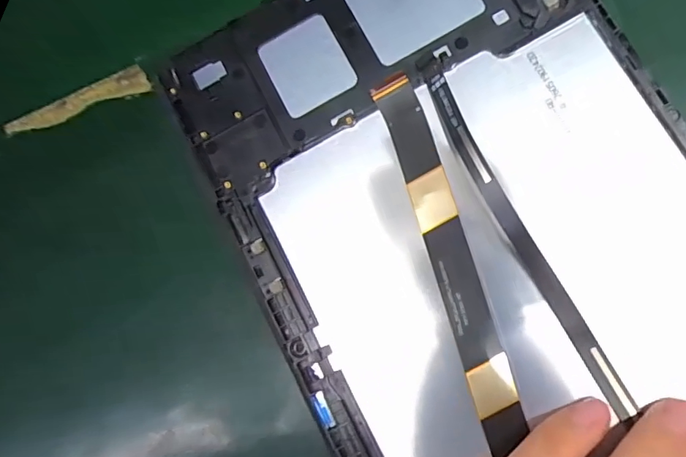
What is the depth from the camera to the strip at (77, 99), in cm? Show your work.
Edges: (3, 127), (147, 75)
Actual size parallel to the image plane ≈ 6.8 cm
Apparent size = √((147 − 3)² + (127 − 75)²) = 153 px
Focal length ≈ 490 px
Depth = focal length × actual size ÷ apparent size = 490 × 6.8 ÷ 153 = 21.8 cm
